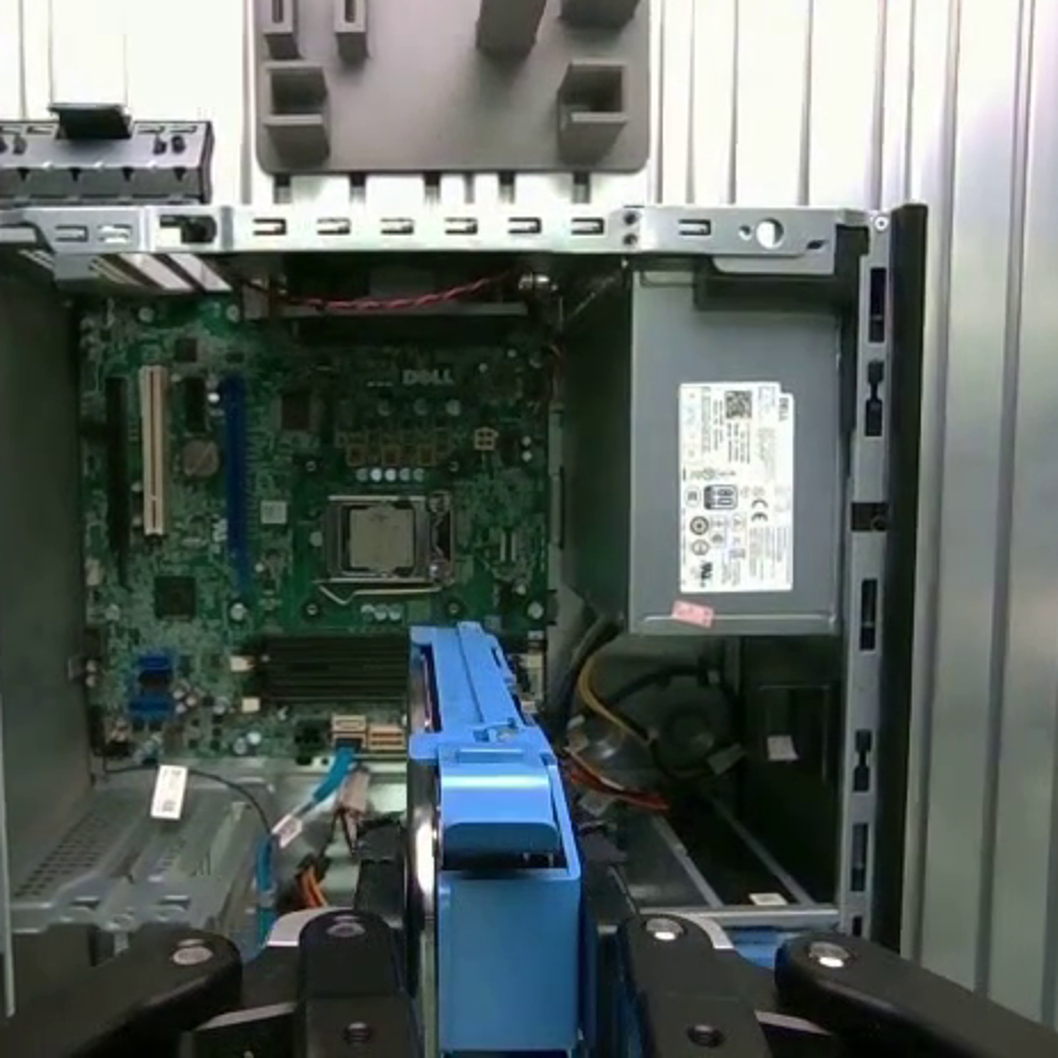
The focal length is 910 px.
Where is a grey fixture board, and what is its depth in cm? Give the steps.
Location: (396, 65)
Edges: (257, 67), (647, 67)
Size in the image = 647 − 257 = 390 px
Real size ≈ 20.2 cm
Distance from the camera = focal length × real size ÷ size in the image = 910 × 20.2 ÷ 390 = 47.1 cm
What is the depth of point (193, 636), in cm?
47.3
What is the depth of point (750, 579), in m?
0.33
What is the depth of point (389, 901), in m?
0.13
